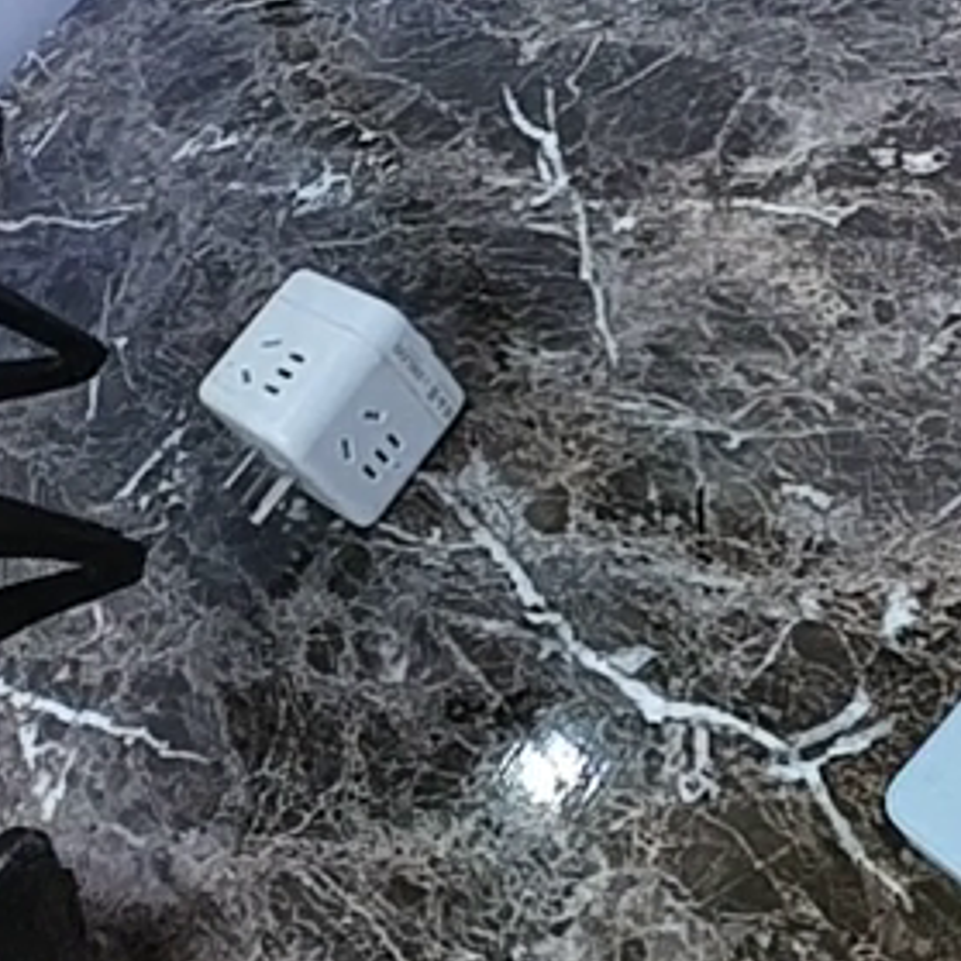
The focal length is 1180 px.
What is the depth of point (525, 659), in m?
0.33
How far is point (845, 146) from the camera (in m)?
0.41
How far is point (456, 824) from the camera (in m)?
0.31
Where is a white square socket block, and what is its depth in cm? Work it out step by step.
Pixel: (328, 384)
Opposite edges: (253, 322), (422, 458)
Span in the image = sqrt((422 - 253)^2 + (458 - 322)^2) = 217 px
True span ≈ 7.1 cm
Distance = focal length * true span / span in the image = 1180 * 7.1 / 217 = 38.6 cm
